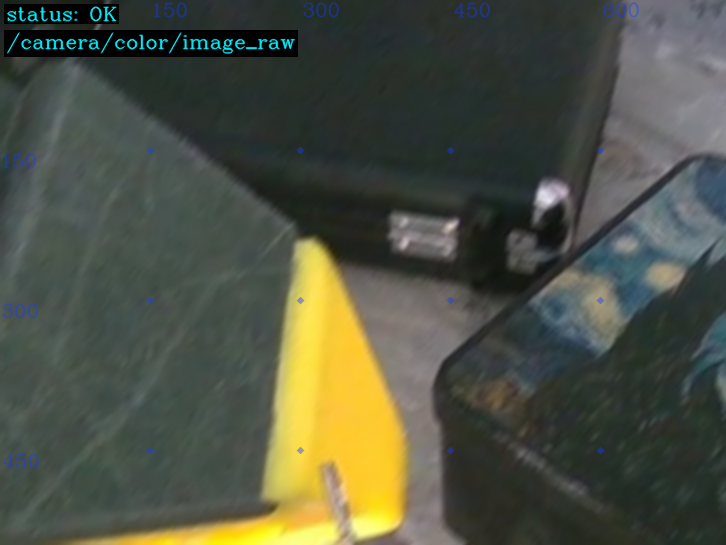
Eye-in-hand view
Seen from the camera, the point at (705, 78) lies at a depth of 23.6 in.
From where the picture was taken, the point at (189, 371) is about 3.9 in away.
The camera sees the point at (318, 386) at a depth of 4.2 in.
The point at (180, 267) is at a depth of 4.2 in.
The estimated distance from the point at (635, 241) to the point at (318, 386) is 11.1 in.
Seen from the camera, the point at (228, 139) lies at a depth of 18.4 in.
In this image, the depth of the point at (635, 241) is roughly 14.3 in.
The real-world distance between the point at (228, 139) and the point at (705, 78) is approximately 12.3 in.
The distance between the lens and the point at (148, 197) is 4.3 in.
